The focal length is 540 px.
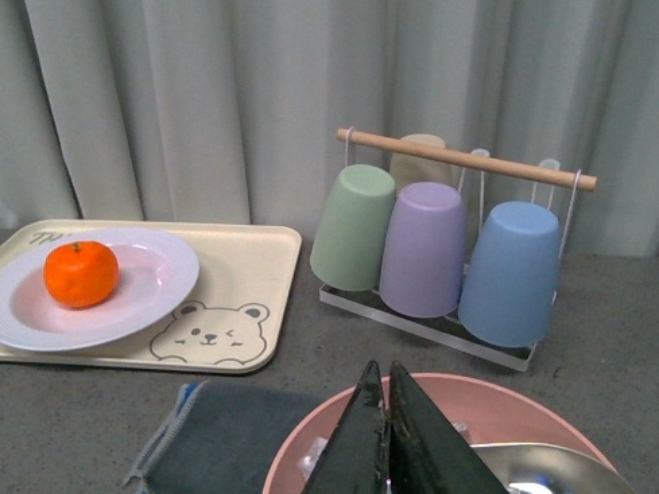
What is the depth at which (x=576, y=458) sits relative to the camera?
0.288 metres

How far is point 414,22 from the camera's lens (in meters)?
0.595

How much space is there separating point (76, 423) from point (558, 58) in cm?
60.2

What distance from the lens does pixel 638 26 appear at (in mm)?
590

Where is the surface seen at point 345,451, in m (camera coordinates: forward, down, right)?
(0.075, 0.029, 0.002)

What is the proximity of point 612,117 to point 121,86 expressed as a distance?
59.1 centimetres

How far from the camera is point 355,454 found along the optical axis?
0.245 feet

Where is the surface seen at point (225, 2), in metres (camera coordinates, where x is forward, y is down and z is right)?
(0.571, -0.261, -0.110)

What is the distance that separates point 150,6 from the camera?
0.553 m

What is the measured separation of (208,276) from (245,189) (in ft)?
0.429

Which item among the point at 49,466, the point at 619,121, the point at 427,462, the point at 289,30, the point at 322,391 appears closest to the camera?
the point at 427,462

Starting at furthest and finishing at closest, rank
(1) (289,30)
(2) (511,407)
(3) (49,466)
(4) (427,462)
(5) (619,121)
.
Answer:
(5) (619,121) > (1) (289,30) > (3) (49,466) > (2) (511,407) > (4) (427,462)

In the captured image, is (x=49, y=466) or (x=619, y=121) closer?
(x=49, y=466)

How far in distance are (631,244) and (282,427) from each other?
0.523 meters

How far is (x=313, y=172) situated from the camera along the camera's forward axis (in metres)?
0.663

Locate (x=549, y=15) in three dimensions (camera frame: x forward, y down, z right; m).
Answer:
(0.579, -0.250, 0.237)

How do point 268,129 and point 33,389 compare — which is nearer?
point 33,389

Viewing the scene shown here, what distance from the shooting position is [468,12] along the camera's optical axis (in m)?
0.559

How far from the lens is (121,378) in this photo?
0.496 metres

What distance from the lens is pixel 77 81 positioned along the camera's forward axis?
0.604 meters

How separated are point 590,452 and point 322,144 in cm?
44.0

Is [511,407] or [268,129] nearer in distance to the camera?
[511,407]

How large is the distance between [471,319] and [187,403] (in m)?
0.247
